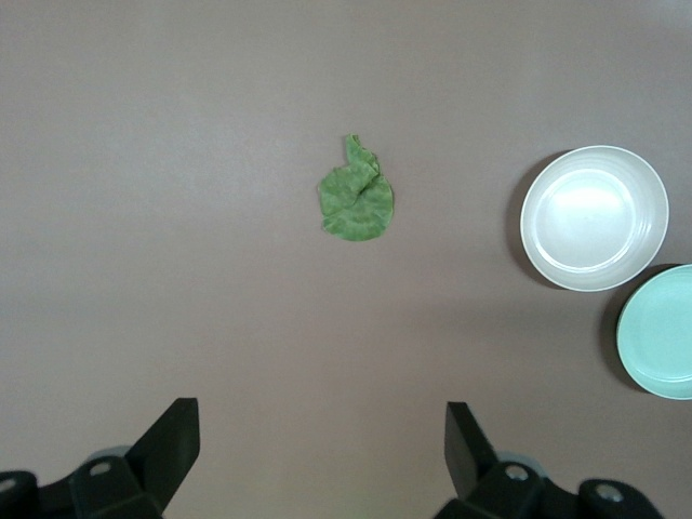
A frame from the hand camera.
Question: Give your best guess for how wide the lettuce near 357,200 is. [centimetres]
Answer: 10.6 centimetres.

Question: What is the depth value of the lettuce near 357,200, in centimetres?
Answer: 58.5 centimetres.

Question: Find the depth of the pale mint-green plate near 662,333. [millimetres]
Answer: 600 millimetres.

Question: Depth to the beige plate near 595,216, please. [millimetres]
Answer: 576 millimetres.

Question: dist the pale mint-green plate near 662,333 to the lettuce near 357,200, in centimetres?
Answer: 48.0 centimetres.

